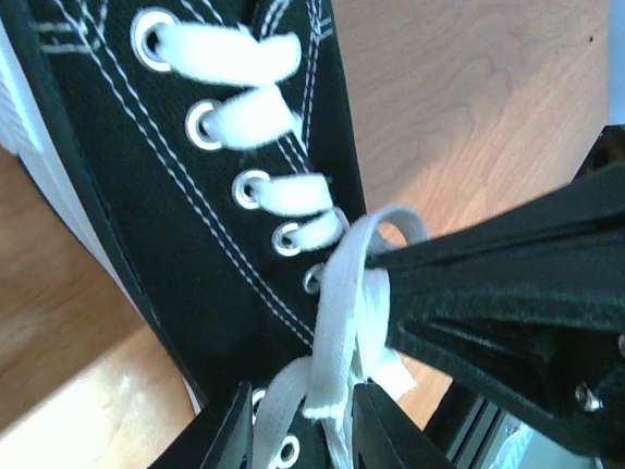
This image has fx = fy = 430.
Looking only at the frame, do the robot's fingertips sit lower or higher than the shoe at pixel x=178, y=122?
Lower.

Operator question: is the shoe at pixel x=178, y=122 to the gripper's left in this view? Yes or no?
Yes.

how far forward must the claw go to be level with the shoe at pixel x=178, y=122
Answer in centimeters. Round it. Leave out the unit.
1

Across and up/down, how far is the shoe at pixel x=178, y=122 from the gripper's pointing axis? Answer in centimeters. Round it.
left by 2, up by 6

